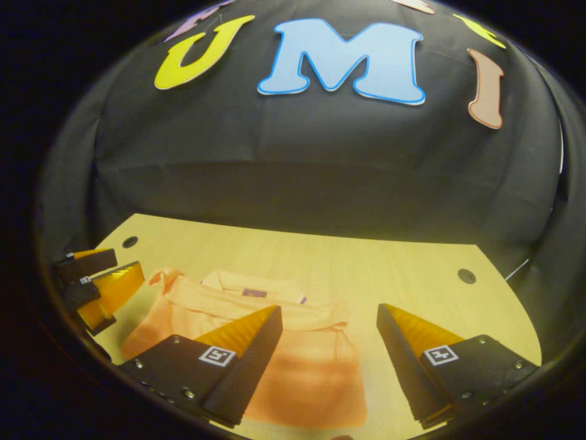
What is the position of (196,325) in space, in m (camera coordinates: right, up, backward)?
(-0.151, -0.167, -0.220)

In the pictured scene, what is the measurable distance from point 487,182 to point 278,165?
1.799 feet

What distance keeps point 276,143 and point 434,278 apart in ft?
1.506

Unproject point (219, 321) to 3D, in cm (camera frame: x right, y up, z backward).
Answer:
(-11.6, -16.3, -23.6)

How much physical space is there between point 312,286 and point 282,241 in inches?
5.80

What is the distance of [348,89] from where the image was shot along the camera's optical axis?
0.301 metres

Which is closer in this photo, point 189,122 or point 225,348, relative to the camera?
point 225,348

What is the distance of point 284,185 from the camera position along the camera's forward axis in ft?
1.385

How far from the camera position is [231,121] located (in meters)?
0.369

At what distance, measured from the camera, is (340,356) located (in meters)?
0.185

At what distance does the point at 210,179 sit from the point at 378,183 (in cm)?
39.1

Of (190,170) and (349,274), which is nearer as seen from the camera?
(349,274)

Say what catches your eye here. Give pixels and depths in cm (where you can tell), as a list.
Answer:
- shirt (305,373)
- table (366,269): 34.9 cm

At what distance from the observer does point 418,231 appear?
16.76 inches

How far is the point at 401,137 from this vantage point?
330 mm

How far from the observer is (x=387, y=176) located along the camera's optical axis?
0.377m

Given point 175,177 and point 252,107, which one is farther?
point 175,177

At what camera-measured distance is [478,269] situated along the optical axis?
0.304 meters
